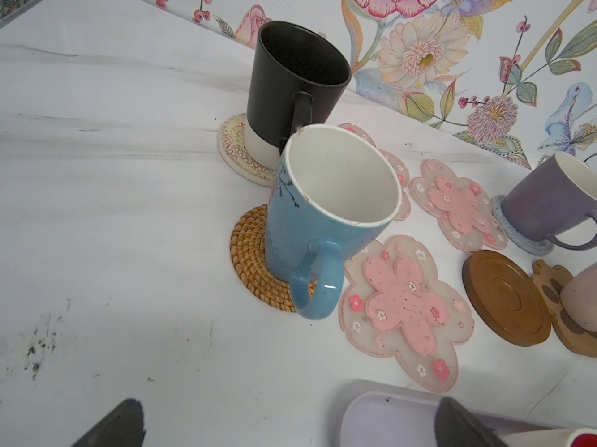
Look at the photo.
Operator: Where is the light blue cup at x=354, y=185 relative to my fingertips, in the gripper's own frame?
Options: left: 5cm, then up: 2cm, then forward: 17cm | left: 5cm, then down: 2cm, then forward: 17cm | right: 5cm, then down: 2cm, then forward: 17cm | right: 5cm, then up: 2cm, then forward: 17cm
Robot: right: 5cm, then up: 2cm, then forward: 17cm
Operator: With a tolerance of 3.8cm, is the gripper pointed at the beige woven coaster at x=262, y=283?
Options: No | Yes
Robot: No
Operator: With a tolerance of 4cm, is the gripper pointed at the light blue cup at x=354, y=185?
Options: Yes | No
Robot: No
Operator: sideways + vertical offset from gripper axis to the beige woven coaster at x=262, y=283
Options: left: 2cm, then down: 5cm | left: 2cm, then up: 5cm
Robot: left: 2cm, then down: 5cm
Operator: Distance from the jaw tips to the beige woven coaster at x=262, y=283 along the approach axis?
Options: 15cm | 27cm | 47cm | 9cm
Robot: 15cm
